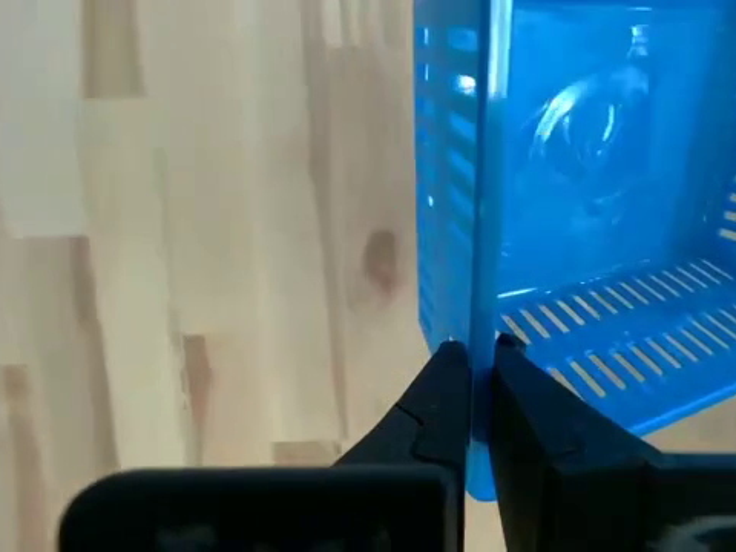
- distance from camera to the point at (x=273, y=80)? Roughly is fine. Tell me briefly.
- Maybe 10 inches.
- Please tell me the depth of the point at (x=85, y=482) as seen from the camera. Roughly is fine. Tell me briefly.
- Roughly 12 inches from the viewpoint.
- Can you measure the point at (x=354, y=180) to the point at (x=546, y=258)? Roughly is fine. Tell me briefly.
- Roughly 4 inches.
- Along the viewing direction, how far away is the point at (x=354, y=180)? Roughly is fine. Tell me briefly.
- The camera is 10 inches from the point at (x=354, y=180).
